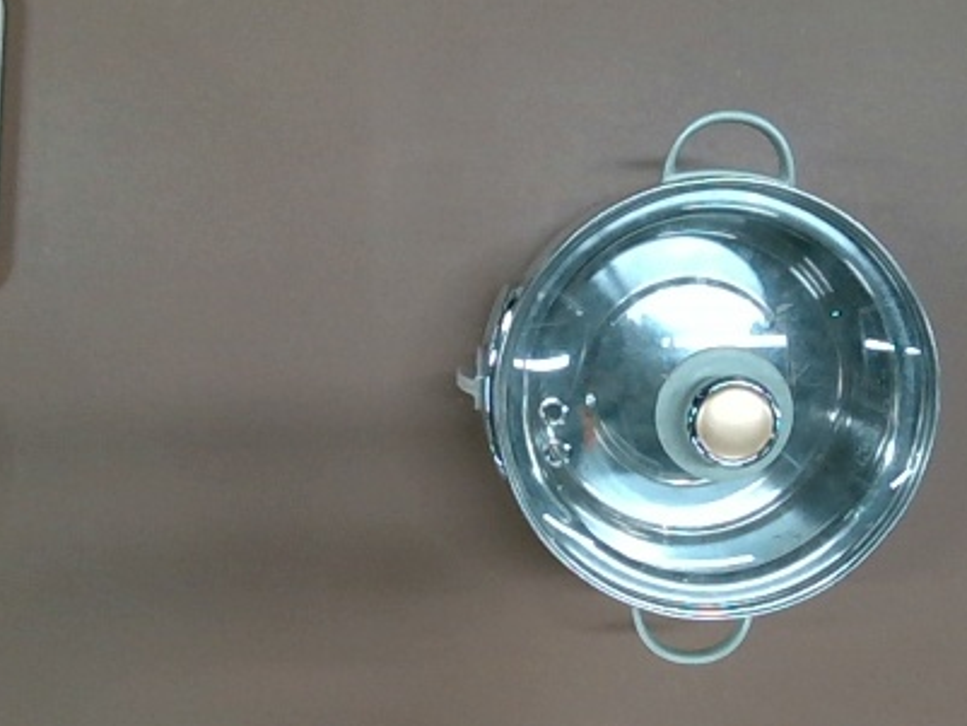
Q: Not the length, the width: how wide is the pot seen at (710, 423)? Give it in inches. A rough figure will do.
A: 10 in
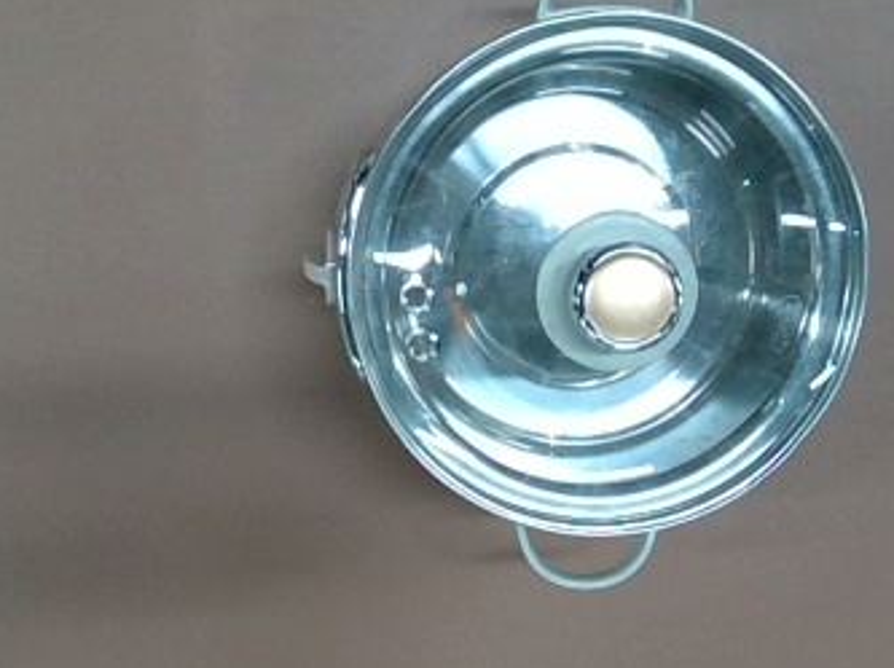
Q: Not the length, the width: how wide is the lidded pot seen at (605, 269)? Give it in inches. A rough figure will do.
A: 10 in
